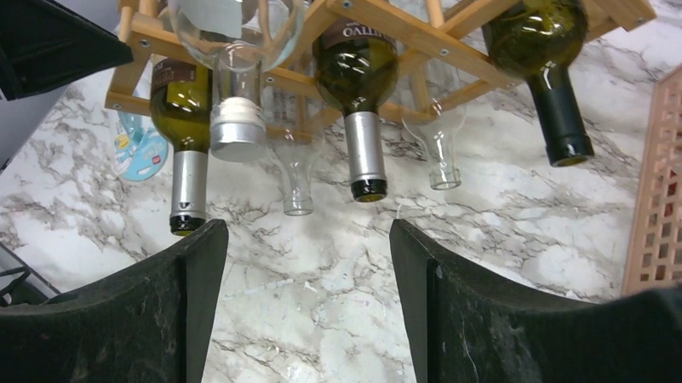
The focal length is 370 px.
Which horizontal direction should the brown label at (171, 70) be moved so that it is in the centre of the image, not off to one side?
Right.
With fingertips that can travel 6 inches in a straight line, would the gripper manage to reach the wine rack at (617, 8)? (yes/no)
No.
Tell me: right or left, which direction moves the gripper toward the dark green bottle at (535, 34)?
Right.
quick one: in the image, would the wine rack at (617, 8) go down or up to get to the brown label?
Down.
